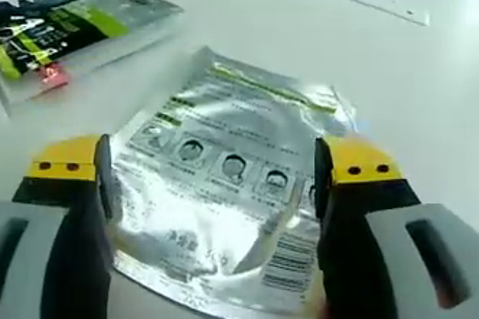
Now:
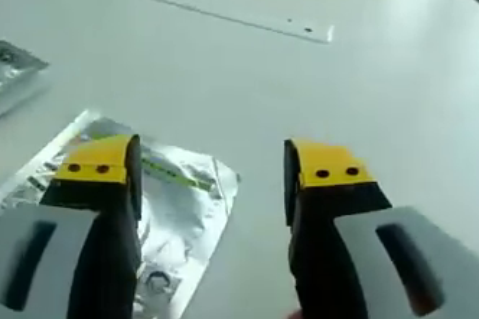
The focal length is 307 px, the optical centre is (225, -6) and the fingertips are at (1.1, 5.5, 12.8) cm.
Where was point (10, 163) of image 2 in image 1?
[150, 95]
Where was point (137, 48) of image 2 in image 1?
[262, 8]
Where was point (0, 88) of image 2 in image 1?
[136, 25]
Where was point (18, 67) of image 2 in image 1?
[152, 8]
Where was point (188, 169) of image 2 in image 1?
[314, 98]
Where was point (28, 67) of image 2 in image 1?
[163, 10]
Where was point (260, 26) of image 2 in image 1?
[367, 4]
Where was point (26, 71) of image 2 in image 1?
[162, 13]
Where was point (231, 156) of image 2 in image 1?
[349, 92]
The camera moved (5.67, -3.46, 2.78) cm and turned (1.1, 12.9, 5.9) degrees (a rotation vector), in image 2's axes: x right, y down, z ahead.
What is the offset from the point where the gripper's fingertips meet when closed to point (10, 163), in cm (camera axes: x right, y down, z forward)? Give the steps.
In image 1: (150, 95)
Lens distortion: too large to triangulate
Depth by eye ~ 13.5 cm
Right of the camera ~ -13.5 cm
Down from the camera ~ 10.6 cm
From the fingertips = (right, down, depth) - fingertips = (-13.5, 10.6, 13.5) - (1.1, 5.5, 12.8) = (-14.6, 5.1, 0.7) cm
Between the fingers? no
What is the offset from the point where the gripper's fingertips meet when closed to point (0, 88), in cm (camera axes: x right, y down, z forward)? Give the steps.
In image 1: (136, 25)
Lens distortion: too large to triangulate
Depth by eye ~ 17.4 cm
Right of the camera ~ -16.6 cm
Down from the camera ~ 7.0 cm
From the fingertips = (right, down, depth) - fingertips = (-16.6, 7.0, 17.4) - (1.1, 5.5, 12.8) = (-17.7, 1.5, 4.6) cm
Between the fingers? no
